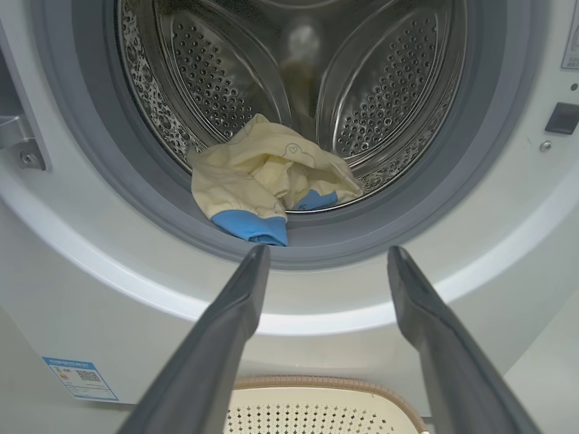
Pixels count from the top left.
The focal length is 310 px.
<question>Find out if the clothes @ (259, 181) is farther than 0.2 m from the camera
True or false?</question>
<answer>true</answer>
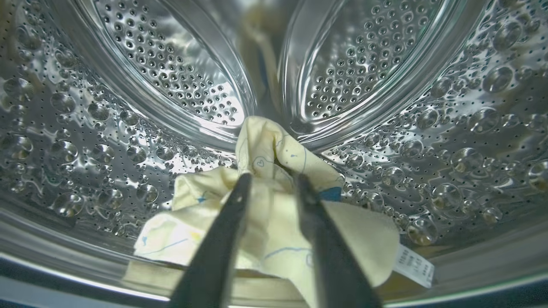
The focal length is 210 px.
<question>Find out if point (114, 294) is farther than 0.06 m from the camera
True or false?</question>
<answer>true</answer>
